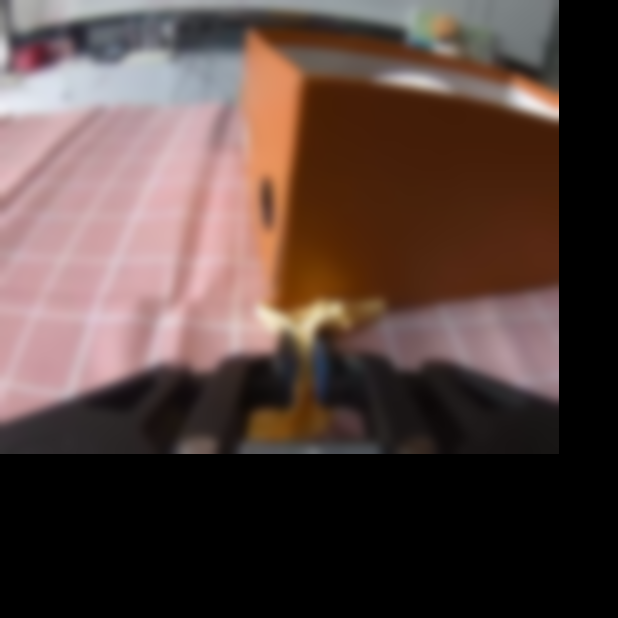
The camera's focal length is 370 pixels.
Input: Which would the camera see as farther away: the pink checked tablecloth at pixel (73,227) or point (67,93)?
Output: point (67,93)
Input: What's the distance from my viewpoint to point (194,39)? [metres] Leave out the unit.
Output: 1.349
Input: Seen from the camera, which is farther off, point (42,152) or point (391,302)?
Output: point (42,152)
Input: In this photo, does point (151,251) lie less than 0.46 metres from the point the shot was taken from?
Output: yep
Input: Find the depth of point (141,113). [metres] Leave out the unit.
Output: 0.420
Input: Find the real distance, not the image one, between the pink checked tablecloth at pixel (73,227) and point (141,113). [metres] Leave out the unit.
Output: 0.234
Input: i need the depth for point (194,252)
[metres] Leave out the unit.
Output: 0.219
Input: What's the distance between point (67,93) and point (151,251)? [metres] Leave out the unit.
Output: 1.370
